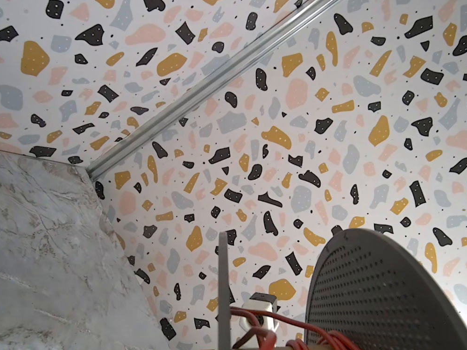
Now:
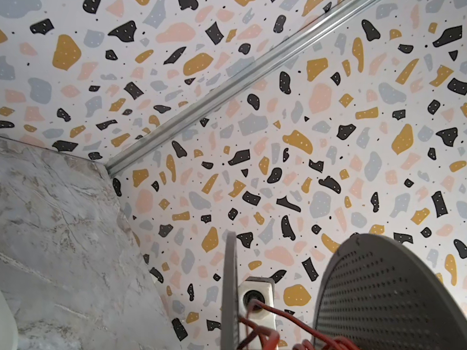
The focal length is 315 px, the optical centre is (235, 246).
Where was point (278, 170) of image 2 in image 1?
[258, 167]
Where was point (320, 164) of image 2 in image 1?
[299, 159]
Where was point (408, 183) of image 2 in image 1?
[386, 174]
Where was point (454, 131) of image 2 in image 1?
[429, 121]
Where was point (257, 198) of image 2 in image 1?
[238, 195]
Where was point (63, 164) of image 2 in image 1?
[41, 170]
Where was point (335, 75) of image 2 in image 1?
[310, 70]
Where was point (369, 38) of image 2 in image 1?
[342, 32]
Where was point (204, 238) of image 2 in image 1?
[188, 237]
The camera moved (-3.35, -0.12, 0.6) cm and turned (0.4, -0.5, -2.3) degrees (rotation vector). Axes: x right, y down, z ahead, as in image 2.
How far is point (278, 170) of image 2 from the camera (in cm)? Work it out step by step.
Match in image 1: (258, 167)
Lens distortion: small, but non-square pixels can throw off triangulation
Estimated depth ≈ 77.2 cm
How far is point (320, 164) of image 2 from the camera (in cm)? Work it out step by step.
Match in image 1: (299, 159)
Lens distortion: small, but non-square pixels can throw off triangulation
Estimated depth ≈ 75.3 cm
